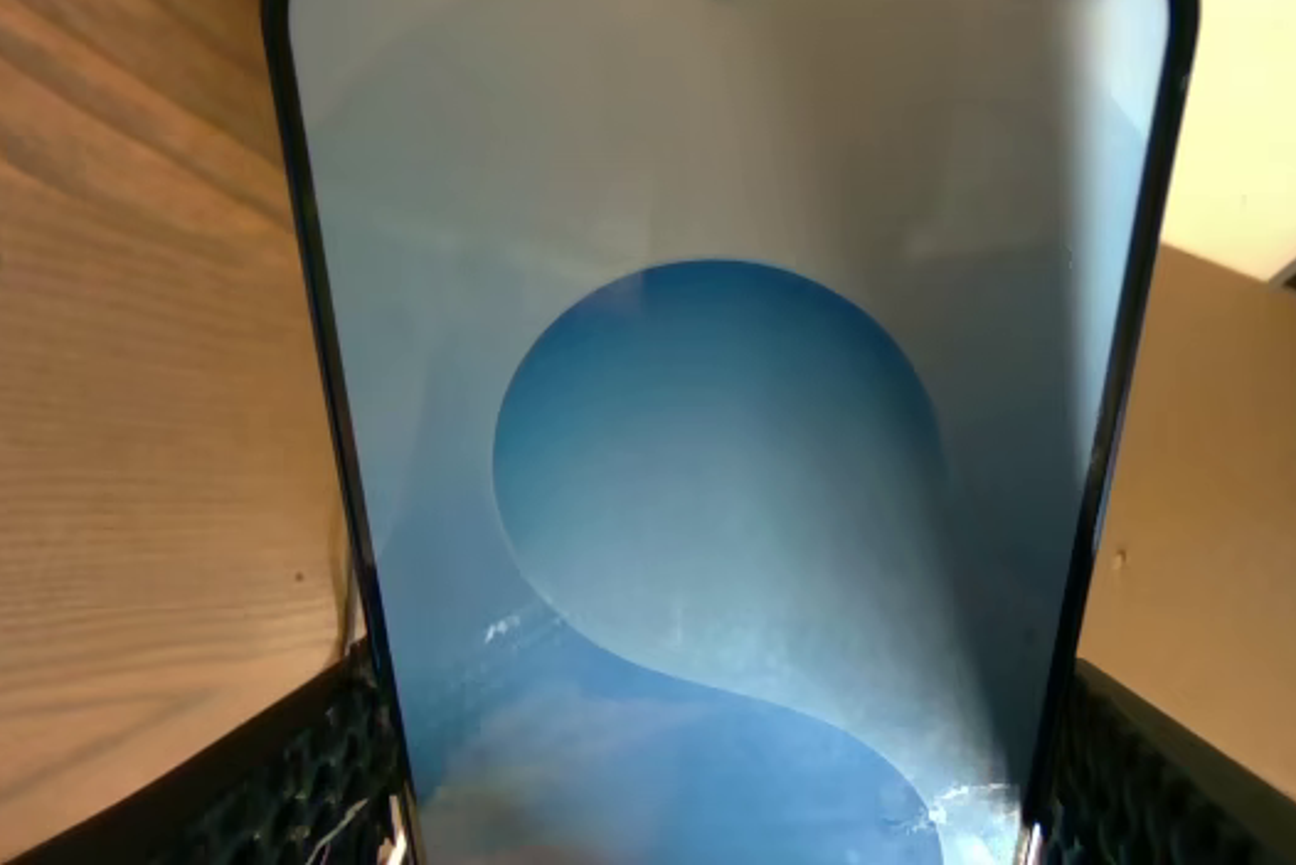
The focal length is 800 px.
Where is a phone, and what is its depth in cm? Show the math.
Pixel: (730, 223)
Edge pixels: (333, 421), (1117, 421)
Apparent size = 1117 - 333 = 784 px
Physical size ~ 7.6 cm
Distance from the camera = focal length * physical size / apparent size = 800 * 7.6 / 784 = 7.8 cm
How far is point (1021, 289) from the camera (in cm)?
7.2
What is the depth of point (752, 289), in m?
0.074
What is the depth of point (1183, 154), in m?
0.617
